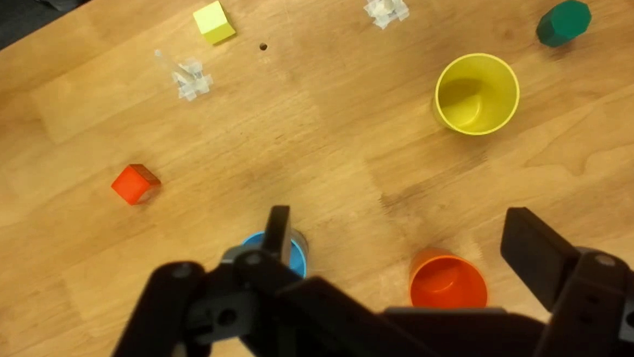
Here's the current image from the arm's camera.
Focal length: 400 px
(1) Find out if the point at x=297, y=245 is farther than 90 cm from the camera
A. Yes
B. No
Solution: B
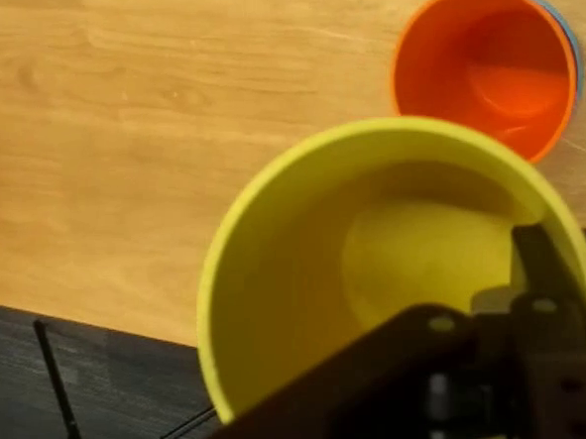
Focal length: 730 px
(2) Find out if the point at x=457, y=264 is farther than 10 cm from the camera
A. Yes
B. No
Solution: A
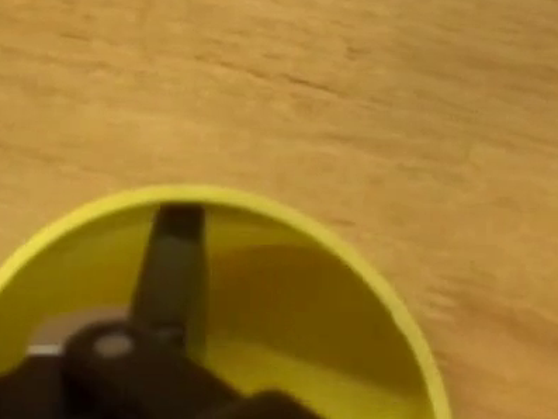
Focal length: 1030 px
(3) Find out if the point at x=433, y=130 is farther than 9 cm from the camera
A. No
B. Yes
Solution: B
